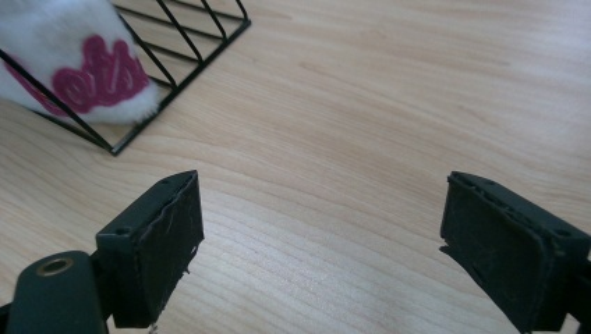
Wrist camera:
**Length of the straight line joining point (x=78, y=224) and point (x=477, y=113), in m? A rough figure will do.**
0.25

**Find out if point (x=443, y=266) is farther than 0.2 m from the camera
Reply YES or NO.**
NO

**Determine whether point (x=503, y=159) is located at a distance greater than 0.087 m from the camera. Reply YES or NO.**
YES

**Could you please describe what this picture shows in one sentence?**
A robot gripper's two black fingers are held open above a light wood-grain surface, with a black wire basket holding a white fabric item with pink markings at the upper left.

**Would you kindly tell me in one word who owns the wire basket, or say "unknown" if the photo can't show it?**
Unknown

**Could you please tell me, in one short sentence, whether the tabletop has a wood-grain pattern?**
Yes, the tabletop has a wood-grain pattern.

**The pink motif seen at (x=105, y=77) and point (x=439, y=70): which one is nearer to the camera?**
pink motif seen at (x=105, y=77)

